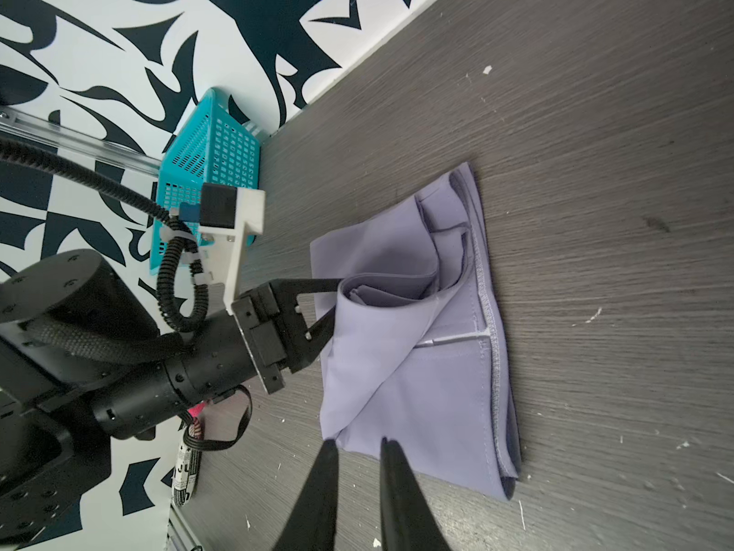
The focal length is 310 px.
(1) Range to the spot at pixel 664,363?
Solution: approximately 6.9 inches
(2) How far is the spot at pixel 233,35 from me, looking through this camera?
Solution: approximately 16.6 inches
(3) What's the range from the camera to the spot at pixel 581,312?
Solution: approximately 8.1 inches
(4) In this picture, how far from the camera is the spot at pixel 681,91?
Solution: approximately 7.3 inches
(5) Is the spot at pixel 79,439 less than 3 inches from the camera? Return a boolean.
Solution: false
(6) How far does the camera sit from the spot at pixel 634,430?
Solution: approximately 7.1 inches
